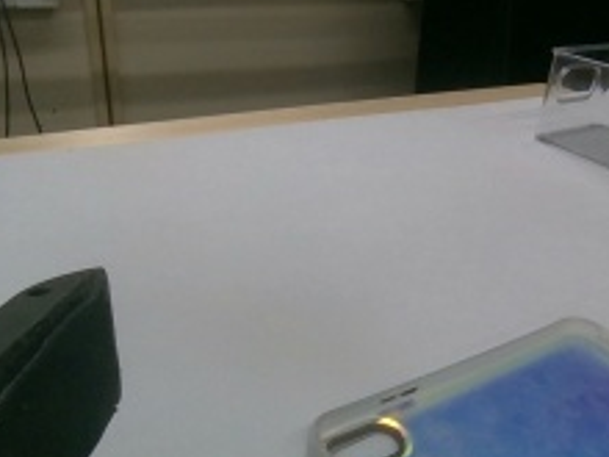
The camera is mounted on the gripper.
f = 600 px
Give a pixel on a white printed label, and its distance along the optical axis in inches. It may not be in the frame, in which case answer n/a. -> n/a
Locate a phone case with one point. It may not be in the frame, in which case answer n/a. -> column 516, row 455
